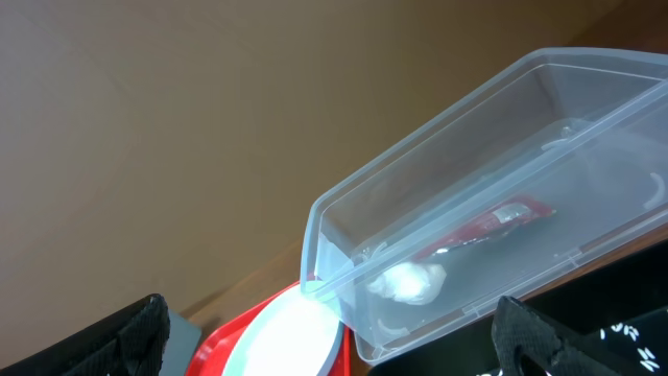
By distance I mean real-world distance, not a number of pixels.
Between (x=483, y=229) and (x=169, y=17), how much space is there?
50.7 cm

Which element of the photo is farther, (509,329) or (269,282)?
(269,282)

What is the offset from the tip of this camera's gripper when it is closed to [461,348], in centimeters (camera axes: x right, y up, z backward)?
(9.5, -8.2, -14.9)

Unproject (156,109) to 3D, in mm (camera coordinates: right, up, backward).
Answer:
(-282, 125, -542)

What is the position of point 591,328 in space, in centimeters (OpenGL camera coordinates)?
(16.9, -9.2, -21.8)

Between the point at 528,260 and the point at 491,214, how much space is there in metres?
0.064

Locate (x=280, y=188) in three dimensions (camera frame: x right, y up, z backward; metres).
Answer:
(-0.092, -0.003, -0.614)

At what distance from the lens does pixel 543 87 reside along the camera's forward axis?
364 mm

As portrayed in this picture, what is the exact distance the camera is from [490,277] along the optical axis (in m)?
0.293

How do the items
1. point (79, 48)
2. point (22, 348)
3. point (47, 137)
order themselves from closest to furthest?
point (79, 48) → point (47, 137) → point (22, 348)

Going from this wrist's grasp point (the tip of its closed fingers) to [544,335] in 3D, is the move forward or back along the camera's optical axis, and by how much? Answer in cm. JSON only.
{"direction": "back", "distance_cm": 2.2}

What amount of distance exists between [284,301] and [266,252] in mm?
202

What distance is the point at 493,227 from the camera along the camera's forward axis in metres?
0.285

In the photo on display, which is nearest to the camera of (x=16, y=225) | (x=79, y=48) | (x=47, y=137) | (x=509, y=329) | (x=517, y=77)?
(x=509, y=329)

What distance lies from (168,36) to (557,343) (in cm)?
58.1

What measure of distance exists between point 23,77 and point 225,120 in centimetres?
30.4

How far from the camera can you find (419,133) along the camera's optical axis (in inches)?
15.61

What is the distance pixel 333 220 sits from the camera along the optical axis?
432 millimetres

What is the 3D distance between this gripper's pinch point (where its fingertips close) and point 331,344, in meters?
0.273

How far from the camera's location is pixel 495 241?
0.968 feet

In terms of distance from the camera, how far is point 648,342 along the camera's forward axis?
19.7 cm

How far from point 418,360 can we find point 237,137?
44.4cm

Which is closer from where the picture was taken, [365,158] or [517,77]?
[517,77]

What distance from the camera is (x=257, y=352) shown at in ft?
1.432

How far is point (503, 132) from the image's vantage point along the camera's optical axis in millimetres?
391

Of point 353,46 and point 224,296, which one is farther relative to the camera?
point 224,296

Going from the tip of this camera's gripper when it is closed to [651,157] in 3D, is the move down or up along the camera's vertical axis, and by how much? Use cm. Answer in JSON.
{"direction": "up", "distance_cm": 5.4}
